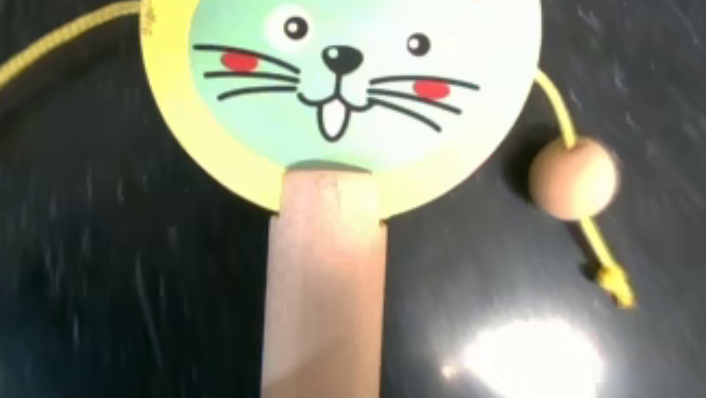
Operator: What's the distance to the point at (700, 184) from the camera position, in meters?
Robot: 0.11
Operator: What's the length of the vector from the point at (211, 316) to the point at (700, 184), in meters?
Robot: 0.08
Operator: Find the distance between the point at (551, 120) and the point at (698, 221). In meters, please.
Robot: 0.03
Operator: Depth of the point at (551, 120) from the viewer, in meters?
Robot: 0.11
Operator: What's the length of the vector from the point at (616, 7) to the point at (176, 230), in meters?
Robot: 0.07
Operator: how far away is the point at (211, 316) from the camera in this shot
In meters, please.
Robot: 0.10
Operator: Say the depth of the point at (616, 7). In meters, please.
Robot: 0.11
